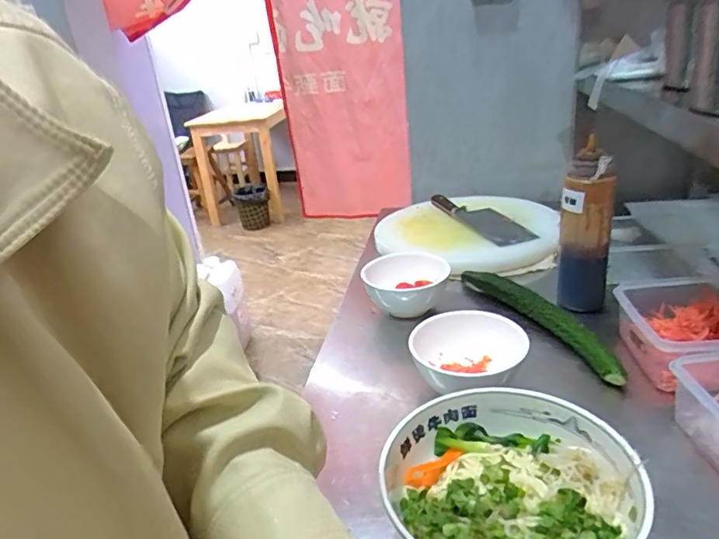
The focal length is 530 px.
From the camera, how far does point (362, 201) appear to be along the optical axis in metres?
1.482

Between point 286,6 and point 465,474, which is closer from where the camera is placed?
point 465,474

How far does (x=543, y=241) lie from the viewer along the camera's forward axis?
3.130ft

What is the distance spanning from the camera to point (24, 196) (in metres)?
0.172

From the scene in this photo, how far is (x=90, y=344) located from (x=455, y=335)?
0.527 metres

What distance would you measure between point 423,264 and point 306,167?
821mm

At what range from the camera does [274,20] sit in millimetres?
1401

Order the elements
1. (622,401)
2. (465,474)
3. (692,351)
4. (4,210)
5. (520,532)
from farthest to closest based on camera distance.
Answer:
1. (622,401)
2. (692,351)
3. (465,474)
4. (520,532)
5. (4,210)

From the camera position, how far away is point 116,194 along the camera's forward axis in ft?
0.719

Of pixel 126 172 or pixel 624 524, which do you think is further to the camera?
pixel 624 524

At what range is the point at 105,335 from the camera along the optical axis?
0.210 m

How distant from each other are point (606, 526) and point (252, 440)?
279 millimetres

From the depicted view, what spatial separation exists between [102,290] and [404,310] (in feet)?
2.061

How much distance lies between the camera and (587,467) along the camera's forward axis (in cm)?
42.5

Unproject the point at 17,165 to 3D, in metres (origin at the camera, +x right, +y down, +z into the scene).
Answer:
(-0.113, -0.034, 0.173)

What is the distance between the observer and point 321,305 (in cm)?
287.4

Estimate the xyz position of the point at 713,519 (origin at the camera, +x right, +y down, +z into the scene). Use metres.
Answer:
(0.309, 0.219, 0.461)

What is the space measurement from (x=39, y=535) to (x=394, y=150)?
1302 mm

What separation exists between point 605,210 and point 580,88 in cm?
45.7

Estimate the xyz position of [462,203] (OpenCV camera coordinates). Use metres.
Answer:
(0.239, -0.154, 1.224)

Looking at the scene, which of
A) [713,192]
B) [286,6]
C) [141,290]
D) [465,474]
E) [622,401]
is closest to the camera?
[141,290]

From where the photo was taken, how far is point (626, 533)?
39.0 centimetres
